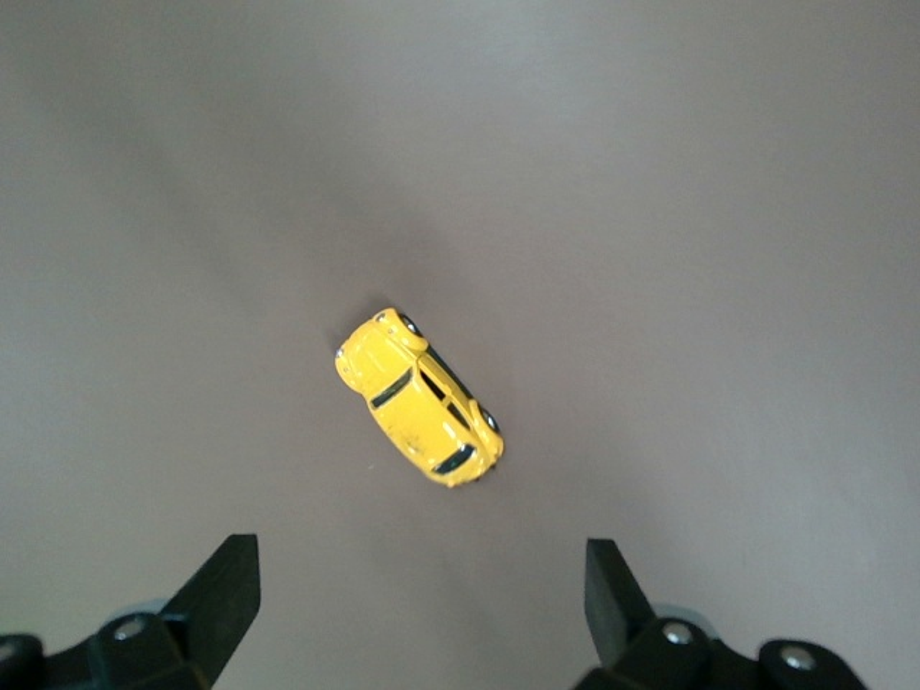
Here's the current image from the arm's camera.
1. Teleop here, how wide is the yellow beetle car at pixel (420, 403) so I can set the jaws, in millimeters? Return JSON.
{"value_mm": 49}
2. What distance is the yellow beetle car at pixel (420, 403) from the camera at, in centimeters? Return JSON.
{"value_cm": 28.7}
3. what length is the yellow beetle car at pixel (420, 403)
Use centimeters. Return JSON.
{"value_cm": 10.2}
